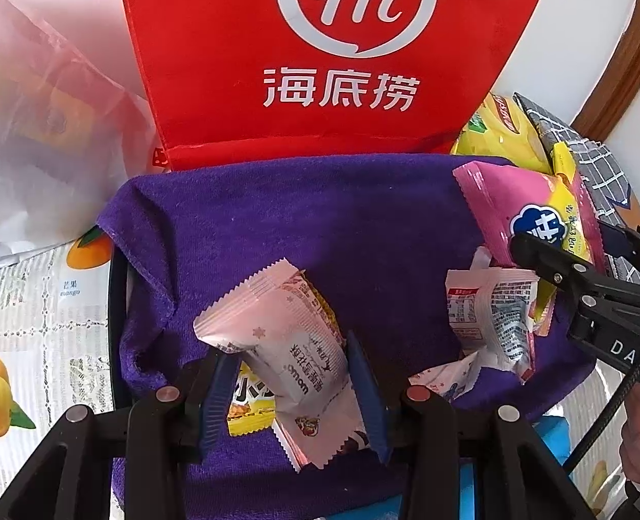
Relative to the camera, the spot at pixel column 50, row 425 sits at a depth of 12.5 cm.
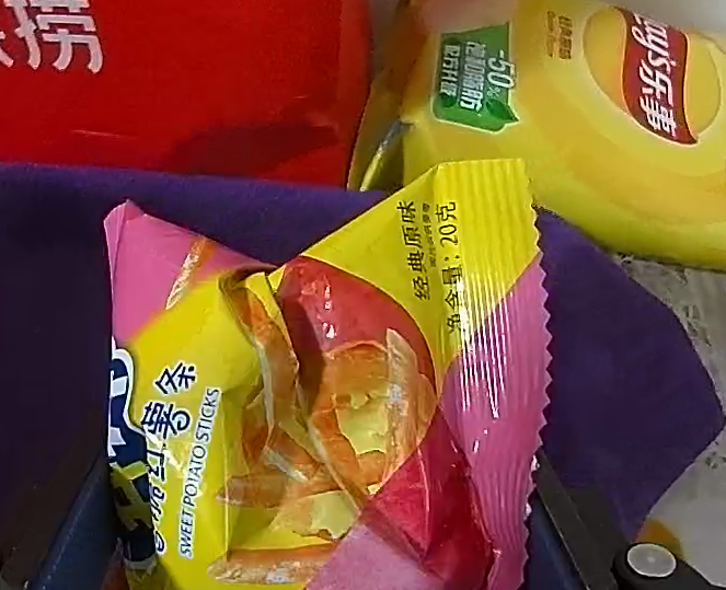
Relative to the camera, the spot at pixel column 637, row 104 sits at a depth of 22.0 cm.
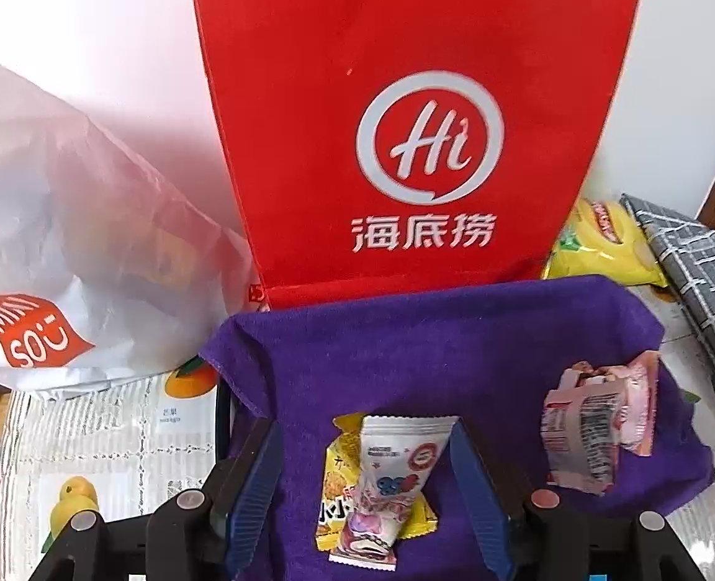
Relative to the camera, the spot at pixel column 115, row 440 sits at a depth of 23.4 cm.
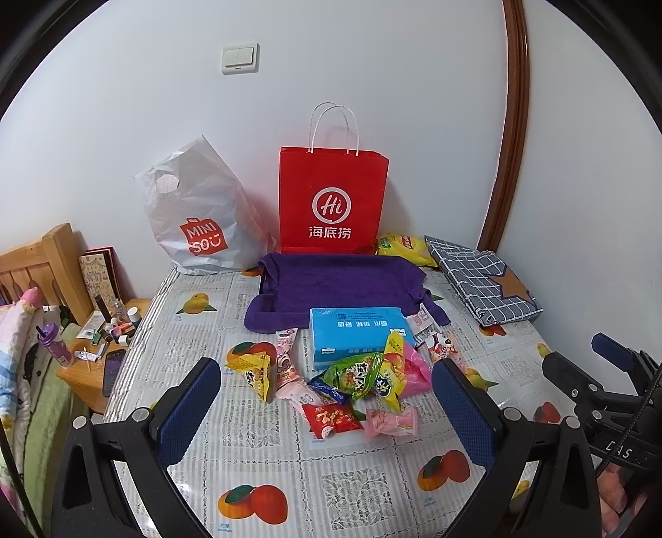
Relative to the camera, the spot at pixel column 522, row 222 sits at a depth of 60.0 cm.
